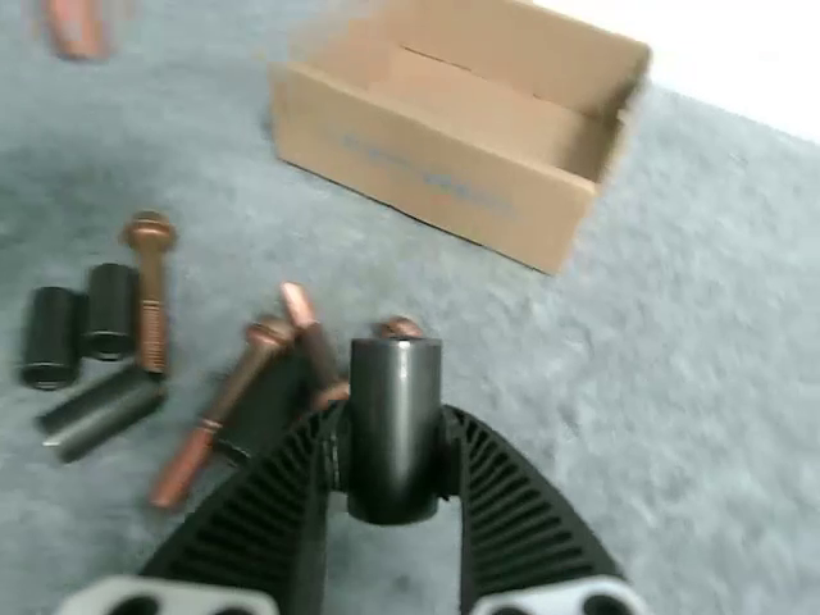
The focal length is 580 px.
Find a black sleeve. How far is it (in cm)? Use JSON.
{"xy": [395, 399], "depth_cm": 11.7}
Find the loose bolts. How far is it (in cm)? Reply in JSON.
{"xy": [149, 288], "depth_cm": 22.2}
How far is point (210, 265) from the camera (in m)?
0.244
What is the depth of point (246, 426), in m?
0.188
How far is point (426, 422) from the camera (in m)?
0.119
